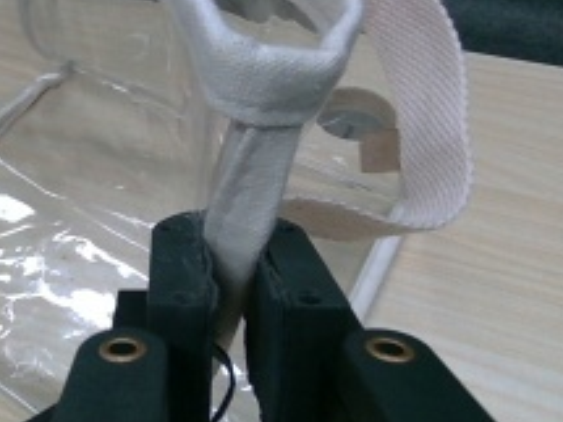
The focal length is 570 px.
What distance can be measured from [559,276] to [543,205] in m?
0.045

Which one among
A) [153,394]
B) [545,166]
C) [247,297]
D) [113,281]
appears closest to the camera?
[153,394]

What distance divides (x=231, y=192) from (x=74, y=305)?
0.205 m

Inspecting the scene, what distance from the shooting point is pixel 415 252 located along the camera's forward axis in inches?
11.93

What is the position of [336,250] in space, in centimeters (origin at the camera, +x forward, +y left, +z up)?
(29.9, -2.6, -2.0)

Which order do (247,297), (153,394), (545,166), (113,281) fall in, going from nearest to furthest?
(153,394), (247,297), (113,281), (545,166)

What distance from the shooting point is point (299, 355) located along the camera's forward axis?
0.264 ft

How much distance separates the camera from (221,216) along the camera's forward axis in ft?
0.295

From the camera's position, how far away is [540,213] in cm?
32.7

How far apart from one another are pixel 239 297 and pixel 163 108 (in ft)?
0.935

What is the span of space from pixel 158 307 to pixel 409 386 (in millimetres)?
33

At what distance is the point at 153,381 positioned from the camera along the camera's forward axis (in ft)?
0.215

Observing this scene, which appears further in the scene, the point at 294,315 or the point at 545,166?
the point at 545,166

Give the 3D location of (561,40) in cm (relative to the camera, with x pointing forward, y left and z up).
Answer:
(157.0, -68.0, 42.2)

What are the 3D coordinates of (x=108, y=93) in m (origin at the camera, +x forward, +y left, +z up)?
(0.368, 0.115, 0.079)

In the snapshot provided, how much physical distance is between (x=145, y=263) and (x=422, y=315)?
0.135 meters

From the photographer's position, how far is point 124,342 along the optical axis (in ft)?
0.237

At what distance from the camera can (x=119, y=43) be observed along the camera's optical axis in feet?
1.325

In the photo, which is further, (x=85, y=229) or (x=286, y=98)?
(x=85, y=229)

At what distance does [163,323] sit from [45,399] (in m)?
0.190

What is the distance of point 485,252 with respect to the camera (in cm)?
30.7

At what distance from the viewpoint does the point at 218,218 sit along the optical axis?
0.090 metres

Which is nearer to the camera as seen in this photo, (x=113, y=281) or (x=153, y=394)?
(x=153, y=394)
